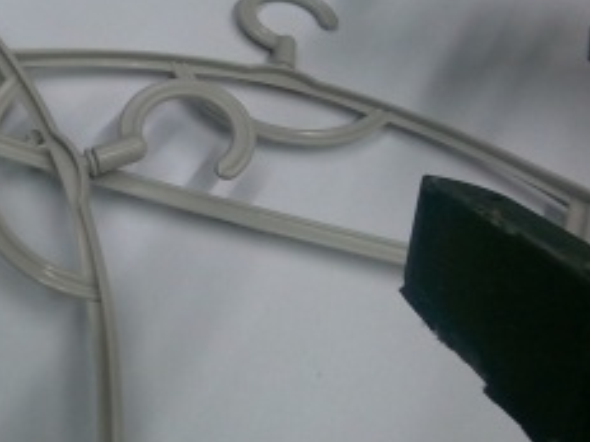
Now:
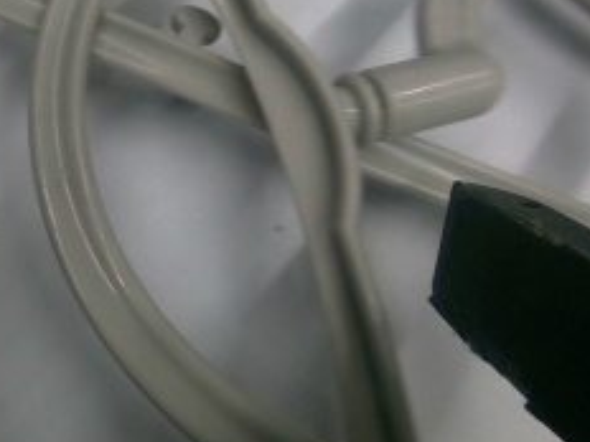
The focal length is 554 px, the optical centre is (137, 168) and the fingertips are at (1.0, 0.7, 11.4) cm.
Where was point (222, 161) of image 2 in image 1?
[50, 191]
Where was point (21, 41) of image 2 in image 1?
out of view
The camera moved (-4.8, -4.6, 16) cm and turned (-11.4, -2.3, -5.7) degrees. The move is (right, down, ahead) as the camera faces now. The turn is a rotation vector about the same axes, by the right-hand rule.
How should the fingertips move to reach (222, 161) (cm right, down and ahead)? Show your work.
Same point in image 1: (50, 191)
Lens distortion: small
Corrected for the turn = (50, 191) rotated by (11.4, 2.3, 5.7) degrees = (75, 73)
Parallax in x = 75 - 222 = -147 px
Pixels from centre = 75 - 137 = -62 px
Depth = (focal length · move right - pixels from centre · move ahead) / parallax = (554 · (-4.8) - (-62) · 16) / (-147) = (-2659.2 - (-992)) / (-147) = -1667.2 / (-147) = 11.3 cm
Right of the camera = (x - centre x) · depth / focal length = (222 - 137) · 11.3 / 554 = 1.7 cm
Down from the camera = (y - centre y) · depth / focal length = (161 - 168) · 11.3 / 554 = -0.1 cm
From the fingertips = (right, down, depth) - fingertips = (1.7, -0.1, 11.3) - (1.0, 0.7, 11.4) = (0.7, -0.8, -0.1) cm
Between the fingers? yes
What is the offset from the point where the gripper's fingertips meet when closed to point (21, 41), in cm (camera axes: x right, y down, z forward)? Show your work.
Same point in image 1: out of view, so can't triangulate
Estimated depth ≈ 12.9 cm
Right of the camera = (x - centre x) · depth / focal length = (21 - 137) · 12.9 / 554 = -2.7 cm
Down from the camera = (y - centre y) · depth / focal length = (41 - 168) · 12.9 / 554 = -3.0 cm
From the fingertips = (right, down, depth) - fingertips = (-2.7, -3.0, 12.9) - (1.0, 0.7, 11.4) = (-3.7, -3.7, 1.5) cm
Between the fingers? no
